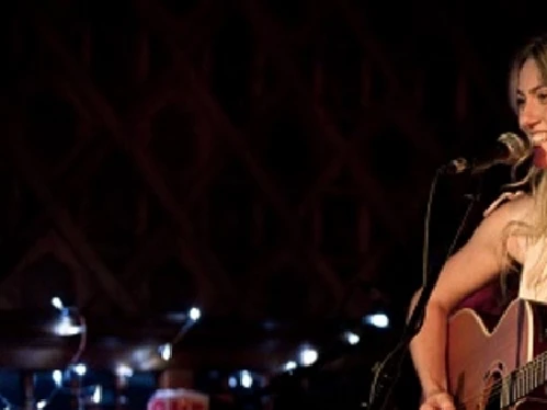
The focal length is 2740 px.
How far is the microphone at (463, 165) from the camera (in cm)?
481.6
